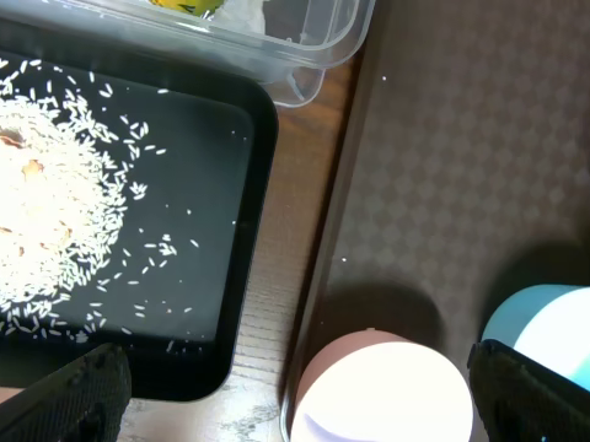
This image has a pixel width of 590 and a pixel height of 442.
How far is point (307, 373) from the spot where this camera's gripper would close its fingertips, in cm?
18.5

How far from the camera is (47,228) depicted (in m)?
0.240

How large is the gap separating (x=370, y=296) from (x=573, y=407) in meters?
0.225

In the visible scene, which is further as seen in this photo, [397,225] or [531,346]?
[531,346]

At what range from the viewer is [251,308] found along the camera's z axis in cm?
27.2

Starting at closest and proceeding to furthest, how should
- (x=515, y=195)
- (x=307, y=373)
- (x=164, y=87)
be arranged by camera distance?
(x=164, y=87) < (x=307, y=373) < (x=515, y=195)

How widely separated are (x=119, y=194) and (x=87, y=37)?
0.089m

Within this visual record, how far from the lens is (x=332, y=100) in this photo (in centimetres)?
26.2

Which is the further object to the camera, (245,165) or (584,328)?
(584,328)

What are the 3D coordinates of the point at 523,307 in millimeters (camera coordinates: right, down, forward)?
(164, 62, 284)

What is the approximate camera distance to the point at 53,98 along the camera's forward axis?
231 millimetres

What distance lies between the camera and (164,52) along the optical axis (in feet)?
0.759

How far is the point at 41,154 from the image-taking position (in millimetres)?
234

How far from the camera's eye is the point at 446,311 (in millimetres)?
296

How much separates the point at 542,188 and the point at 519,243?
45 millimetres

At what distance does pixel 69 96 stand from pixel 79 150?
0.031 meters

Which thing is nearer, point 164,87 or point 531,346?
point 164,87

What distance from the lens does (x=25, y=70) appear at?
0.745 ft

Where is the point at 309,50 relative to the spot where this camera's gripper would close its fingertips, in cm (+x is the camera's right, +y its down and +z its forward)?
(0.6, -10.3, 6.6)

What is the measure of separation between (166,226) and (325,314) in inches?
4.83

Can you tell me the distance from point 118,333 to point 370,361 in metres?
0.171

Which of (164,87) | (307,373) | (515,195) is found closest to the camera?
(164,87)

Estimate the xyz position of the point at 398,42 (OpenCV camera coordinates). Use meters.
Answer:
(0.069, -0.118, 0.263)

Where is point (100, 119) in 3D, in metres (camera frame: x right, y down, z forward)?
(-0.116, -0.060, 0.237)

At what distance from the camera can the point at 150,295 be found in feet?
0.842

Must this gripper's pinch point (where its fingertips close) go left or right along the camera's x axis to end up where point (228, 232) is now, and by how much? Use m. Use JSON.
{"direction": "left", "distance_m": 0.043}

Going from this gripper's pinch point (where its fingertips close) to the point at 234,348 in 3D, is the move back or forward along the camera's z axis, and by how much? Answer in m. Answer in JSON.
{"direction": "forward", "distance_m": 0.166}
